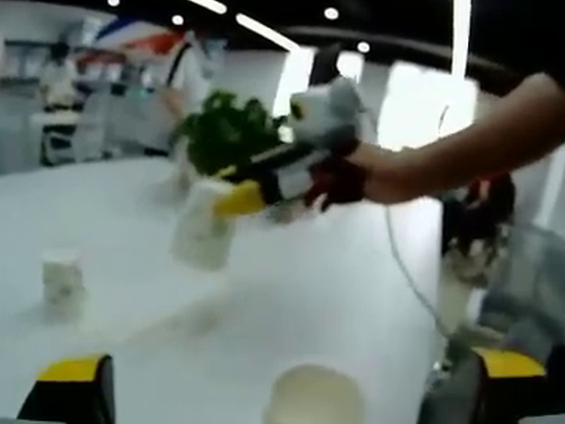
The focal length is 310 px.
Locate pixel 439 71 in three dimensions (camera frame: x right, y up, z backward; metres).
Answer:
(2.658, 2.424, -4.467)

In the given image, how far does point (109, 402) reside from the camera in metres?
0.078

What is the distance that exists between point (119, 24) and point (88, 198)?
5156 mm

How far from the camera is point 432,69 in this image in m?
4.511

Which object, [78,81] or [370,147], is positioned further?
[78,81]

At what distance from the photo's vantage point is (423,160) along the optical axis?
11.81 inches

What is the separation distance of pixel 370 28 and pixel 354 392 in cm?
524.9

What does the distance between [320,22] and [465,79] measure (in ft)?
8.605

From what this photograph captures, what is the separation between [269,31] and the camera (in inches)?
197.26

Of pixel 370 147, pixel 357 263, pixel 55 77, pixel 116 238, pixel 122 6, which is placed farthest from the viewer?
pixel 122 6

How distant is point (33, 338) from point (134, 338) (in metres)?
0.134

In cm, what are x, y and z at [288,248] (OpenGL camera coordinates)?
(1.3, -7.9, -67.0)

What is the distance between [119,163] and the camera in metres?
1.093

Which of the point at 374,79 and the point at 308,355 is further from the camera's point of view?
the point at 374,79

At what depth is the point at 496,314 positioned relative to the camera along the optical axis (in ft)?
3.181

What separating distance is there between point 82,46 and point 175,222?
16.351 ft

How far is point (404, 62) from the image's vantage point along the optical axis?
4.698m

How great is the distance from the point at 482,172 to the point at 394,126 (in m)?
5.131

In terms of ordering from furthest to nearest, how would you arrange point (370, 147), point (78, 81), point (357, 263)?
point (78, 81) > point (357, 263) > point (370, 147)

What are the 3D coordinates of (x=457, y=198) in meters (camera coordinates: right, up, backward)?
(1.696, 0.142, -2.711)

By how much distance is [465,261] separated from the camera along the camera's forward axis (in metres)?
2.806

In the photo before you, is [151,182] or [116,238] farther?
[151,182]

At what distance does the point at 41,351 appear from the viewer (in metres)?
0.247
